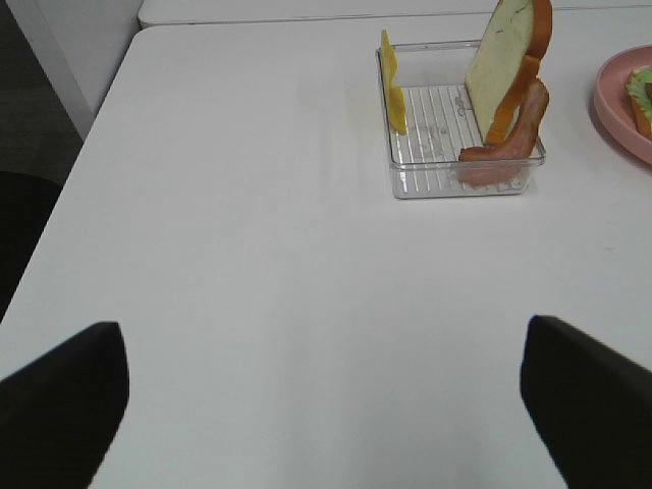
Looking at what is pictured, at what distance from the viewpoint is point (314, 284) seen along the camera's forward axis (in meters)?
0.417

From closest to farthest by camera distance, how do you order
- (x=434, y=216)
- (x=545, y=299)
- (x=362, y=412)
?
(x=362, y=412), (x=545, y=299), (x=434, y=216)

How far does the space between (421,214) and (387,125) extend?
97 millimetres

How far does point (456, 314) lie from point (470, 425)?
8.4cm

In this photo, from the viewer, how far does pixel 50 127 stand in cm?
172.7

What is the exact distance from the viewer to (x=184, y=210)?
0.478 metres

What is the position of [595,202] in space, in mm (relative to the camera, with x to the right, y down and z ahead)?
(248, -18, 463)

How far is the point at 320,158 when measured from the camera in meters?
0.517

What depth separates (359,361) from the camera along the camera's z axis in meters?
0.372

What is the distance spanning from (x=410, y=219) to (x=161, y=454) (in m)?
0.273

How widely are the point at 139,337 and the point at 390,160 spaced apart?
25.8cm

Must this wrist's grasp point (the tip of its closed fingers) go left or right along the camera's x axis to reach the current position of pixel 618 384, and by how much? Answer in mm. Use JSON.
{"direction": "right", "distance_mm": 51}

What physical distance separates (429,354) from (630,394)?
29.8 centimetres

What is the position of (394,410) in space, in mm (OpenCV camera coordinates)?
(49, 129, 348)

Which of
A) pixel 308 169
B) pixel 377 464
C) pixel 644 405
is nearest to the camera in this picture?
pixel 644 405

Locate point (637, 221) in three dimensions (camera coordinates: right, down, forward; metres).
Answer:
(0.275, 0.000, 0.446)

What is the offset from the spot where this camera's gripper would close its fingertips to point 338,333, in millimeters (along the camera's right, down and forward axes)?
(11, 54, 266)

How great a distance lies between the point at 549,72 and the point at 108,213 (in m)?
0.508

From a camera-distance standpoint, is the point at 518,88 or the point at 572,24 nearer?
the point at 518,88

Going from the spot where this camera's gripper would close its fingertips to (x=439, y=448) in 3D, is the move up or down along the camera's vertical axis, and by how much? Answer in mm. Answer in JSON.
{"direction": "down", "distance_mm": 116}

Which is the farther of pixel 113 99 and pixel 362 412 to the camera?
pixel 113 99

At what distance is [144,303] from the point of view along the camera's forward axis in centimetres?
41.3

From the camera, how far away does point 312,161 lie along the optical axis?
51.4cm

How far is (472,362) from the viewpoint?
0.368 metres

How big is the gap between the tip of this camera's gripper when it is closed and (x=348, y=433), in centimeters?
24.5

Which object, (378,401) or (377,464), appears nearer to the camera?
(377,464)

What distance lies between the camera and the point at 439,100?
1.862ft
